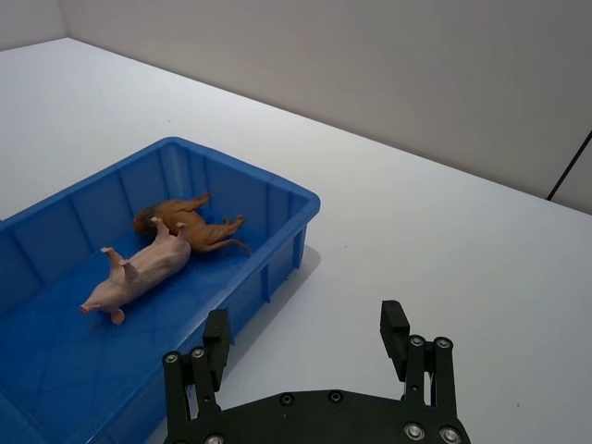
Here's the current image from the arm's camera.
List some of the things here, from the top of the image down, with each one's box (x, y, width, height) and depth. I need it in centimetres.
- blue plastic bin: [0, 138, 320, 306], 25.2 cm
- brown toy lion: [133, 193, 119, 61], 32.4 cm
- pink toy pig: [80, 217, 111, 108], 28.0 cm

